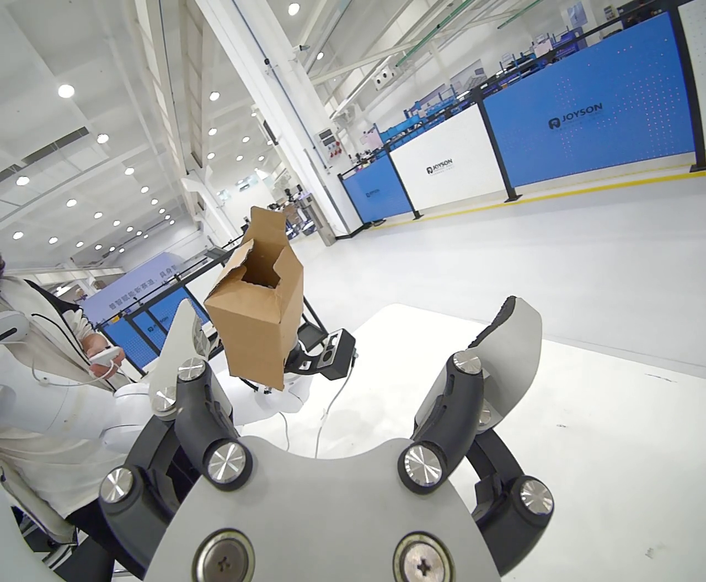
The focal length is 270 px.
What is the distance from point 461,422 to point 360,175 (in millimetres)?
4497

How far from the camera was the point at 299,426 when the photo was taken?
631mm

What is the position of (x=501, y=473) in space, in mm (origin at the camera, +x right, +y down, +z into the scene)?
(49, 55, 75)

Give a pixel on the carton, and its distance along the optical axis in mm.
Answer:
[260,324], 260 mm

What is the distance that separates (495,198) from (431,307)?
2001 millimetres

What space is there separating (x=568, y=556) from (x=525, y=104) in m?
3.026

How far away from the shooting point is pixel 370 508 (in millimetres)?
53

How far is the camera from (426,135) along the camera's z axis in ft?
9.939

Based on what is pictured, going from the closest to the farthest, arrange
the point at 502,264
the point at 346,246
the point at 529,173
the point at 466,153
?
the point at 502,264 → the point at 529,173 → the point at 466,153 → the point at 346,246

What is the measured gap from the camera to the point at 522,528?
2.42 inches

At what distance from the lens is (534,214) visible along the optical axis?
2.218 m

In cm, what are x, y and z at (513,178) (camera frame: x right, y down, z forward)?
(184.3, -112.5, 261.1)

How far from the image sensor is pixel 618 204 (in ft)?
5.556

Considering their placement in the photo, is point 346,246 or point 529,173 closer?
point 529,173

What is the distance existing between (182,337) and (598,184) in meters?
3.162

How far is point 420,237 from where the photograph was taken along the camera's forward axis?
320.1cm

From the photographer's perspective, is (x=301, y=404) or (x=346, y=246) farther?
(x=346, y=246)

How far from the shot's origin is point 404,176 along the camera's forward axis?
11.820 feet
